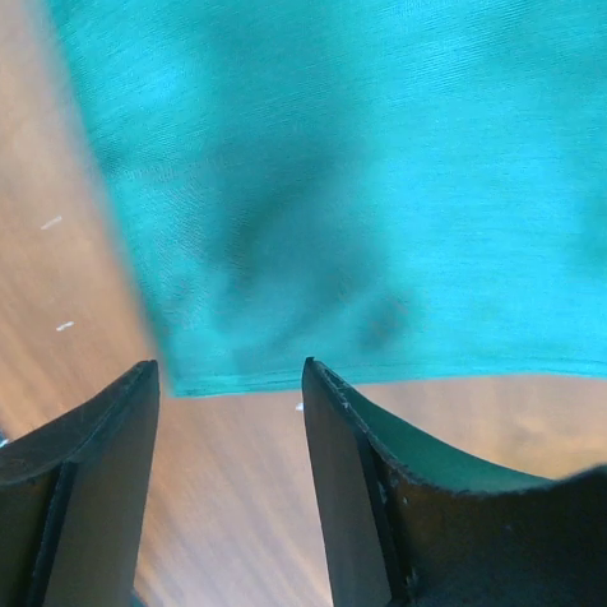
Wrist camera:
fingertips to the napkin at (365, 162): 7.8 centimetres
